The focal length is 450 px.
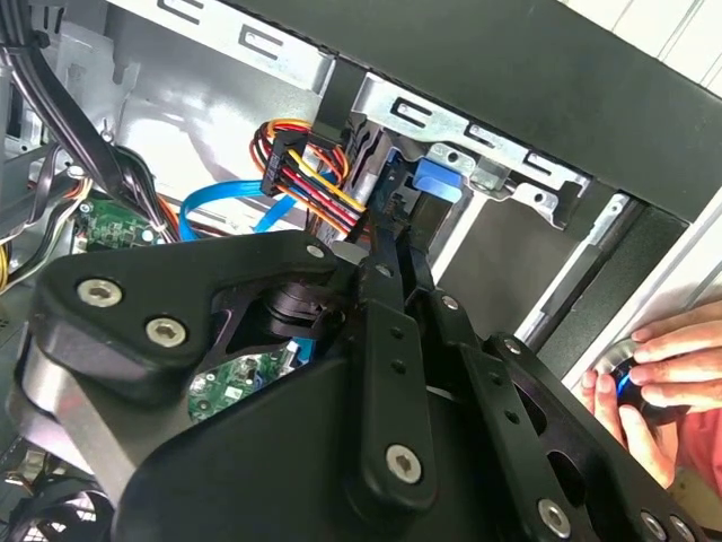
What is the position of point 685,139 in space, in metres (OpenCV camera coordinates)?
(0.101, -0.040, 0.137)

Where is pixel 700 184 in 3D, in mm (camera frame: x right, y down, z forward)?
(111, -27, 144)

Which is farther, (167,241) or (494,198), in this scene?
(167,241)

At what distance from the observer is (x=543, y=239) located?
20.1cm

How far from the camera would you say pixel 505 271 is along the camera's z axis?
234 millimetres

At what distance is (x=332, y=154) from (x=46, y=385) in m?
0.164

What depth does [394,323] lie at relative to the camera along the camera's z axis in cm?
9.4

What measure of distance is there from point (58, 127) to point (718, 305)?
0.457m

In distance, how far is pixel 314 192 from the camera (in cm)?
15.9

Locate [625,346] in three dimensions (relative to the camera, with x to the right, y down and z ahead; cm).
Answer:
(24.0, 6.9, 40.0)

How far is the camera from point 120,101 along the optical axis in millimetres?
226

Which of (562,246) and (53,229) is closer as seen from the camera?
(562,246)

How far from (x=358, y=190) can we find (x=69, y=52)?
16.6 centimetres

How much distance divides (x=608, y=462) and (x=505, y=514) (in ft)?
0.117

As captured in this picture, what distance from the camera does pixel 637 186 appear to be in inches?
5.66

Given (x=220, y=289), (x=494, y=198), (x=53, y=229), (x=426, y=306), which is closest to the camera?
(x=220, y=289)

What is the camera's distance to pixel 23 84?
15.8 centimetres

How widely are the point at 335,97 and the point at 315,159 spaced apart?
3.10 inches

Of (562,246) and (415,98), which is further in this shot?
(562,246)

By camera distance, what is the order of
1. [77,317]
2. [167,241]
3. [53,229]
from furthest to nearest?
[53,229] → [167,241] → [77,317]

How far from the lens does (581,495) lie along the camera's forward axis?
0.294 ft

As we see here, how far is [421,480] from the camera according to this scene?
0.061 m

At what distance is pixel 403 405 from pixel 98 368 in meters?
0.046
